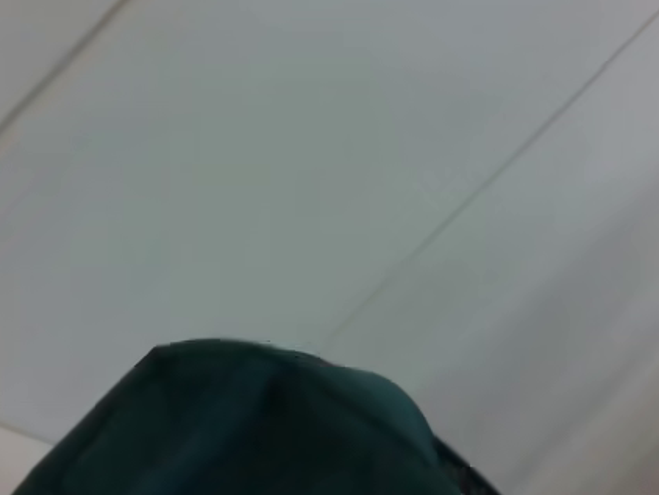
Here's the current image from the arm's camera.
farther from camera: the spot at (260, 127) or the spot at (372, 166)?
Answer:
the spot at (372, 166)
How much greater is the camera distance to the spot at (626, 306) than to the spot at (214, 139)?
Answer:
~56.3 cm
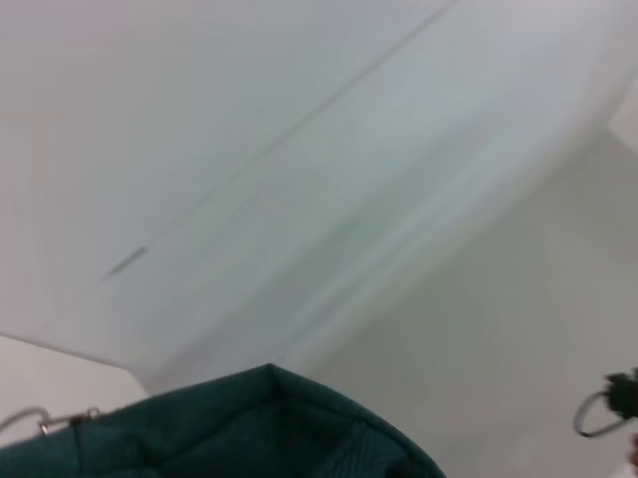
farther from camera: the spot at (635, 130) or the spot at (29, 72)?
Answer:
the spot at (635, 130)
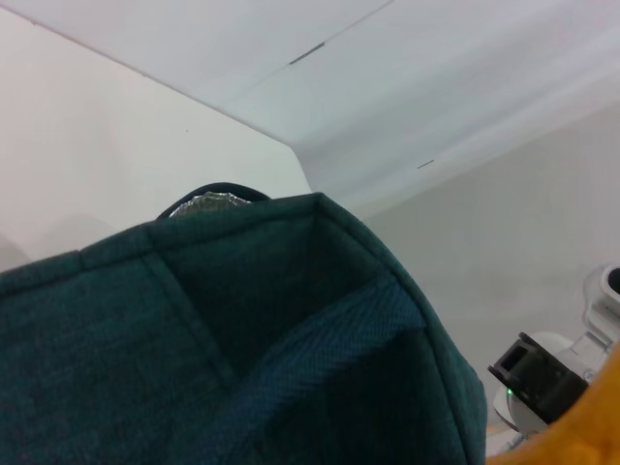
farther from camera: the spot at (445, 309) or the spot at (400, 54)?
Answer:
the spot at (445, 309)
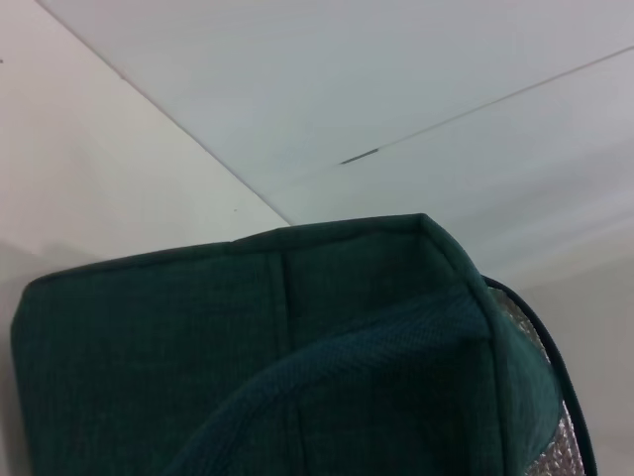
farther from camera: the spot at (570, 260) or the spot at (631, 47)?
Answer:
the spot at (570, 260)
